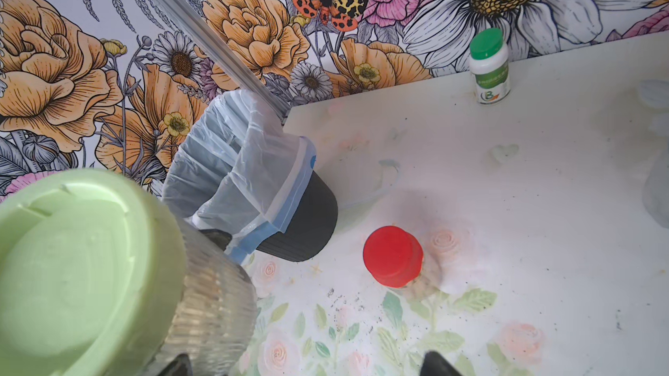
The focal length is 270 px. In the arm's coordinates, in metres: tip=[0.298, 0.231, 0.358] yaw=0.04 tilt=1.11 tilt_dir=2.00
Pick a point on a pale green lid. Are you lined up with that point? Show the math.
Pale green lid: pixel (59, 286)
Spot straight below the gripper: (474, 373)
Offset right in the picture: about -0.059 m
Offset up in the picture: about 0.020 m
Picture right, in the arm's axes = (cos(yaw), sin(yaw)) = (cos(0.04), sin(0.04)) = (0.999, 0.040)
Picture up, in the arm's axes = (-sin(yaw), cos(yaw)) = (-0.040, 0.999)
Move = offset right * picture right + offset up * picture up = -0.059 * (0.999, 0.040) + 0.020 * (-0.040, 0.999) = (-0.060, 0.018) m
Target = tip + move = (0.298, 0.231) + (-0.060, 0.018) = (0.238, 0.249) m
Distance to move = sqrt((-0.060)^2 + 0.018^2) = 0.063 m
Lined up (within 0.02 m)? 0.063 >= 0.02, so no
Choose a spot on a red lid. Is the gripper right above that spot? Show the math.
Red lid: pixel (393, 253)
Spot straight below the gripper: (474, 373)
Offset right in the picture: about -0.036 m
Offset up in the picture: about 0.118 m
Picture right, in the arm's axes = (cos(yaw), sin(yaw)) = (cos(0.04), sin(0.04)) = (0.999, 0.040)
Picture up, in the arm's axes = (-sin(yaw), cos(yaw)) = (-0.040, 0.999)
Move = offset right * picture right + offset up * picture up = -0.036 * (0.999, 0.040) + 0.118 * (-0.040, 0.999) = (-0.041, 0.116) m
Target = tip + move = (0.298, 0.231) + (-0.041, 0.116) = (0.257, 0.347) m
Distance to move = sqrt((-0.041)^2 + 0.116^2) = 0.123 m
Lined up (within 0.02 m)? 0.123 >= 0.02, so no
